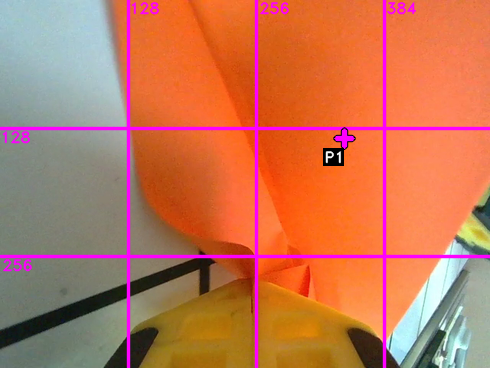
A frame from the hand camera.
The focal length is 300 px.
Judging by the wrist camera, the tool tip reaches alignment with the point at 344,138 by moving up.
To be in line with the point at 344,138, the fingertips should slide 3cm to the right.
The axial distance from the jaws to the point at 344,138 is 2cm.
